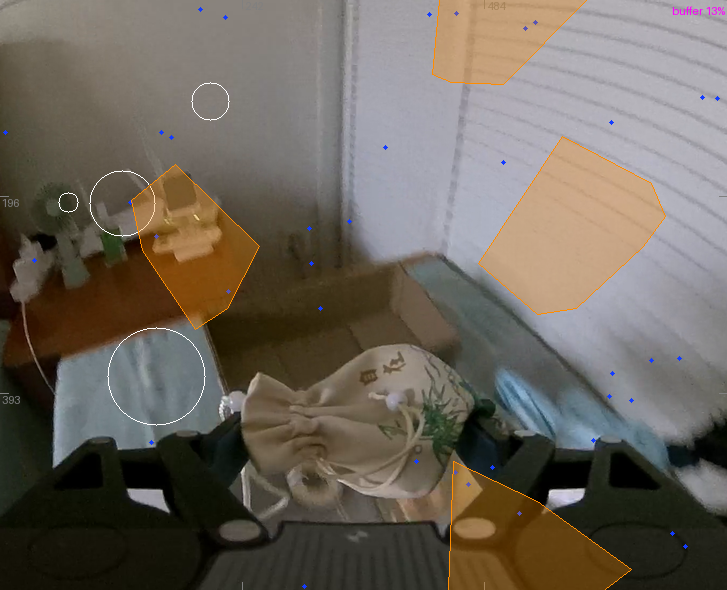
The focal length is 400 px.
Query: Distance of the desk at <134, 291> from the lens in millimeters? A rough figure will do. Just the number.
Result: 607
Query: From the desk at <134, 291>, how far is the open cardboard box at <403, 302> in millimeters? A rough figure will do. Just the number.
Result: 466
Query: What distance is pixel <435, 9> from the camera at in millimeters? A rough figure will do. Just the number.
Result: 507
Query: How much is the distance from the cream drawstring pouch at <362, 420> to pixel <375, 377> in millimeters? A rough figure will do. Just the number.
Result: 18
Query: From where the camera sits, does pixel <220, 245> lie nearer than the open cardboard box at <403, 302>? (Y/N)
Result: N
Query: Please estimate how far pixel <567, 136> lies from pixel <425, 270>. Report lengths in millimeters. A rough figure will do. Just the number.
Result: 280
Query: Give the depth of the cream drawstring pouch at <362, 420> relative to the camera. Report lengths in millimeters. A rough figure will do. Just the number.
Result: 124
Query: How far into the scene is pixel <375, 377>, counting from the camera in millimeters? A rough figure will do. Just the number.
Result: 136
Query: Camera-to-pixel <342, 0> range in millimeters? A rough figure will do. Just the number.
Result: 739
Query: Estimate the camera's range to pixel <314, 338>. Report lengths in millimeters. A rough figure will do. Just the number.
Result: 441
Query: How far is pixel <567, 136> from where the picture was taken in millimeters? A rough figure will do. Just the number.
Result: 363
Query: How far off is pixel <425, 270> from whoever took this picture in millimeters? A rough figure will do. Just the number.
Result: 569
